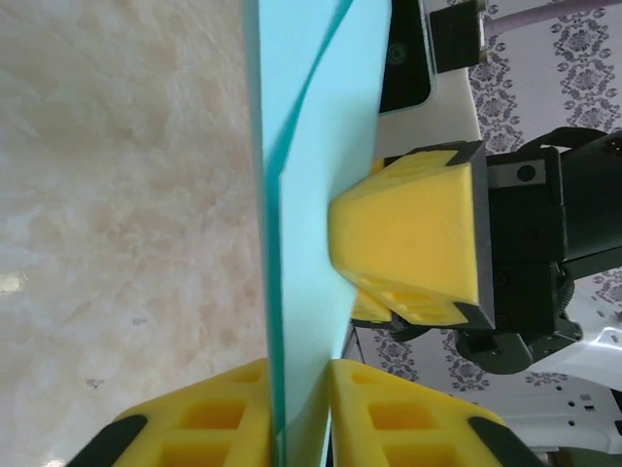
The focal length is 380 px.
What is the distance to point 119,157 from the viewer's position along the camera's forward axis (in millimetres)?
299

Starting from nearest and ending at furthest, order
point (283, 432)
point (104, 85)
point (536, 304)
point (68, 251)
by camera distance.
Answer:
point (283, 432) → point (536, 304) → point (68, 251) → point (104, 85)

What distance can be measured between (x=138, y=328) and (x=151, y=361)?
0.028 metres

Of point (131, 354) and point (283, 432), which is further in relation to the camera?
point (131, 354)

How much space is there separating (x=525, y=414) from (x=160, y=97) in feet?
2.296

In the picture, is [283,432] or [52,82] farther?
[52,82]

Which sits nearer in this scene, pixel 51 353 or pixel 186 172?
pixel 51 353

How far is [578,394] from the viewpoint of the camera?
0.582m

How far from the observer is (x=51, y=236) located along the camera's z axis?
235 mm

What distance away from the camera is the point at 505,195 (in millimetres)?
127

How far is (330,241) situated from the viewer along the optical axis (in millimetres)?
78

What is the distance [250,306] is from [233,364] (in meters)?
0.072

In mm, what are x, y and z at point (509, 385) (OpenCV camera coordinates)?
(353, 256, 652)

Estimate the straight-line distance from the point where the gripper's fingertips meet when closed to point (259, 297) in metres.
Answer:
0.373

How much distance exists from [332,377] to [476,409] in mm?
29

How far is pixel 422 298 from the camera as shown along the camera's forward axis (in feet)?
0.287

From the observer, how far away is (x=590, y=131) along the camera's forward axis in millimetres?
177

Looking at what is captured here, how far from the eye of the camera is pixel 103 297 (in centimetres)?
26.1

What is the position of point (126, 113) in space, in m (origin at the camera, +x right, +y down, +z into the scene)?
(-0.149, -0.103, 0.317)

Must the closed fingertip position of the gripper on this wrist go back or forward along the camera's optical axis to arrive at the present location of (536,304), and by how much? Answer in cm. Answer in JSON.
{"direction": "forward", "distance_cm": 2.7}

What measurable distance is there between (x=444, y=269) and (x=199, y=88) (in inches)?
16.58

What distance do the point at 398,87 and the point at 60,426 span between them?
25.1 cm

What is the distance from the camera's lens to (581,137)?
6.94 inches

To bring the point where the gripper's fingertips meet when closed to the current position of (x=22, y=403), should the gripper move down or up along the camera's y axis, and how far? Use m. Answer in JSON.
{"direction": "down", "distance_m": 0.054}

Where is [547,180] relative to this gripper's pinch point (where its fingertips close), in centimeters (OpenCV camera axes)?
(7.9, -5.3, 3.0)

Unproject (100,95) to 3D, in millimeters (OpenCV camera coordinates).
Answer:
(-159, -109, 294)

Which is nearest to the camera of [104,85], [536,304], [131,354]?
[536,304]
